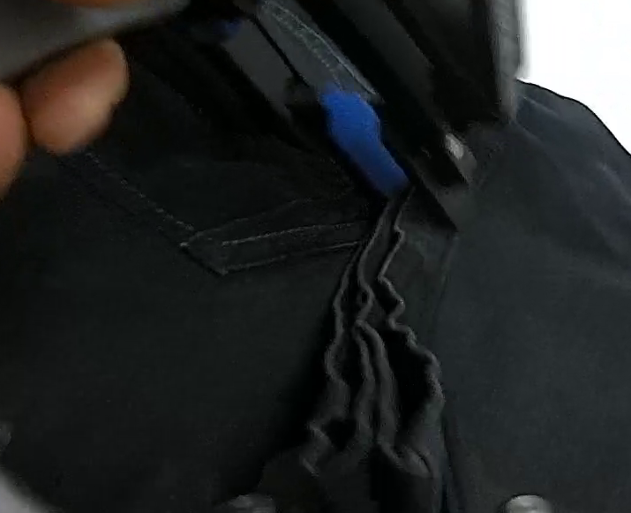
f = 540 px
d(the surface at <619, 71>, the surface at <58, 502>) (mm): 496
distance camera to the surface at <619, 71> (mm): 407
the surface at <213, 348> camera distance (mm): 138
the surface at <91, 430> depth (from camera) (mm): 119
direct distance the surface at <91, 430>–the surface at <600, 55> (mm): 476
